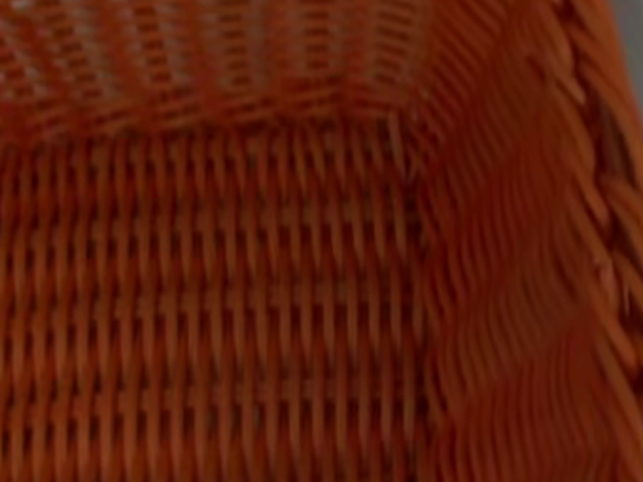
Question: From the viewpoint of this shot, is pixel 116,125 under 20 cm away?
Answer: no

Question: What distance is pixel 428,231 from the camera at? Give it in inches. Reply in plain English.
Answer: Pixel 428,231 appears at a camera distance of 11.5 in.

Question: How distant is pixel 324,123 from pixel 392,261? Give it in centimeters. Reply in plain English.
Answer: In the real scene, pixel 392,261 and pixel 324,123 are separated by 4.6 cm, point to point.

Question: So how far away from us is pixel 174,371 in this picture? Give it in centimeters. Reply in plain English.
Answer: From the lens, pixel 174,371 is about 29.1 cm away.

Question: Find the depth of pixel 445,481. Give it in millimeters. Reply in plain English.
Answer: Relative to the camera, pixel 445,481 sits at a depth of 265 mm.

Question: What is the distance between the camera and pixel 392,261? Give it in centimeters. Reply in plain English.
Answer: The estimated depth of pixel 392,261 from the camera is 29.6 cm.

